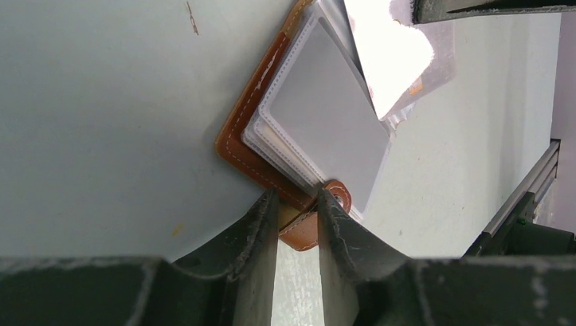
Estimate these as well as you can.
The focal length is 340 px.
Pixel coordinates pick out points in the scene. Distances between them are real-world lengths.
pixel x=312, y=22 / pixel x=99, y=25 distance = 0.079 m
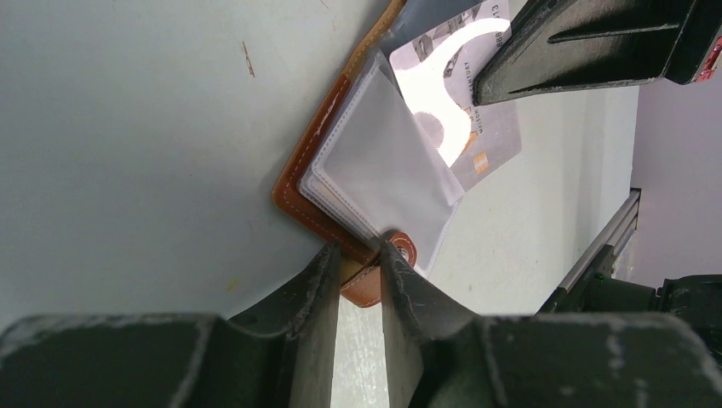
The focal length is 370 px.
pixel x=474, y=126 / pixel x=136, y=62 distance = 0.144 m
